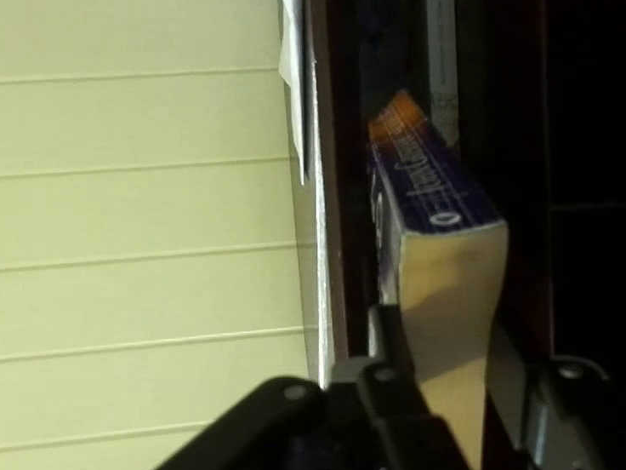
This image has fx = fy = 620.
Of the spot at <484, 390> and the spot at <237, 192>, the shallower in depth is the spot at <484, 390>.
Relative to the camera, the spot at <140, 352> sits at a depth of 58.4 centimeters.
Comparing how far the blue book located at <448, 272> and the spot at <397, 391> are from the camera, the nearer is the spot at <397, 391>.
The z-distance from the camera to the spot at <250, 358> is 59.5 centimeters.
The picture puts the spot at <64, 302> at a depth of 57.7 centimeters.
